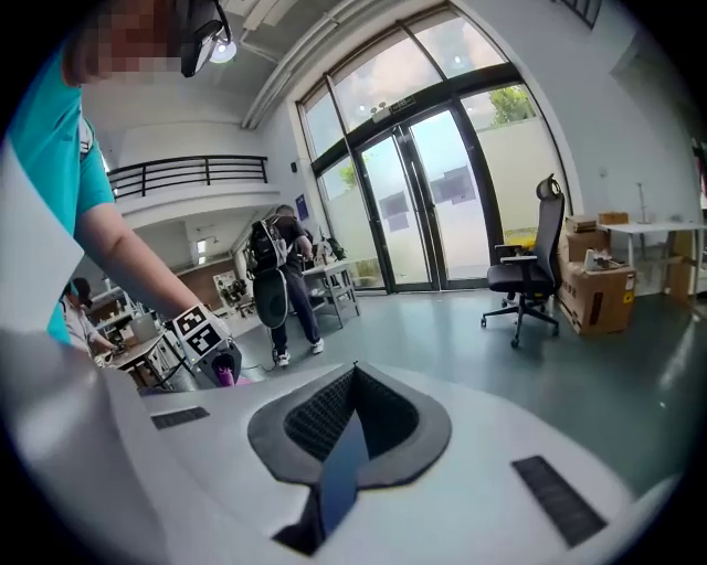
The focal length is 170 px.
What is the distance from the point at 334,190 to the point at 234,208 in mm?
2020

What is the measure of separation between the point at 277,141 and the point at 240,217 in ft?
7.42

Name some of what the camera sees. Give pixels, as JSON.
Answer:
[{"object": "office chair", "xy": [531, 276]}]

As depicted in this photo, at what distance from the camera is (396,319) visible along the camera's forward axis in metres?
1.90

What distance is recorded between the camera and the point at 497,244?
1.59m

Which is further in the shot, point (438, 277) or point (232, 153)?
point (232, 153)

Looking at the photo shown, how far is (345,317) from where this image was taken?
2.38m

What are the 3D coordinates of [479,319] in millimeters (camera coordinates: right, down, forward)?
(1206, 377, 1351)

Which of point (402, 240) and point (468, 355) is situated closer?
point (468, 355)

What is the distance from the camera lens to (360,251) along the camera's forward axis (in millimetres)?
2973

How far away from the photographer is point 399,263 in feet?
8.45

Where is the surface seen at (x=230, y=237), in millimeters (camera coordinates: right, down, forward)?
(-4299, -1480, 5030)

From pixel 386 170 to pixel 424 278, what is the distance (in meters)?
1.71

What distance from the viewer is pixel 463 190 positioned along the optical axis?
168.2 cm

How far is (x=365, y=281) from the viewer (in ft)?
10.36

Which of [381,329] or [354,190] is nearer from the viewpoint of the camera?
[381,329]

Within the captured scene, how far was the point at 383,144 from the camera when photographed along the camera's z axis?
2.05 m

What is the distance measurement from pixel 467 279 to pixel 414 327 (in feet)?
3.55
